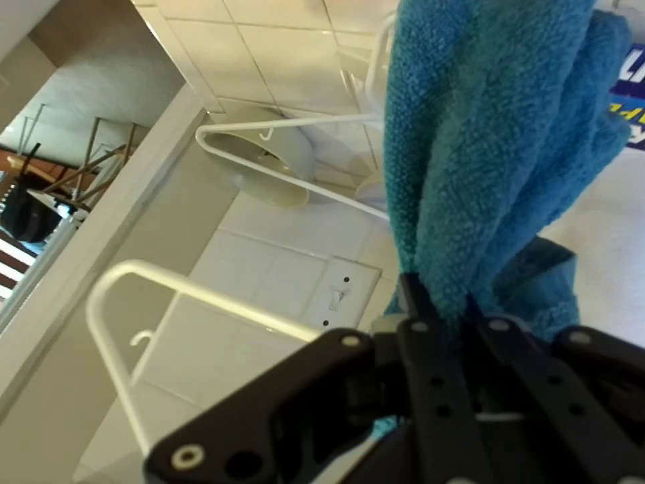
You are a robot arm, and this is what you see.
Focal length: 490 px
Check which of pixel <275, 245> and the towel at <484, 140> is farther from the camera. Pixel <275, 245>
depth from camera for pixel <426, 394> 0.092 metres
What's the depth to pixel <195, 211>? 0.740 metres
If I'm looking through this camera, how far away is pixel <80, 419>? 0.625 metres
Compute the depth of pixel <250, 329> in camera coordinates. 0.609 metres
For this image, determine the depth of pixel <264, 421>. 0.093 metres
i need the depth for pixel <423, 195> 0.151 metres
